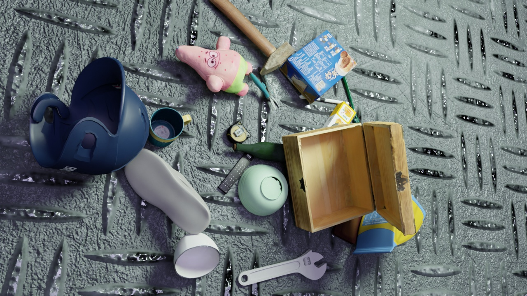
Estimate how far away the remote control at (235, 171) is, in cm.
108.0
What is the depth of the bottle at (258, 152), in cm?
109.8
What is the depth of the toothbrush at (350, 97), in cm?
128.9
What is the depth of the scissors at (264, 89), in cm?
115.5
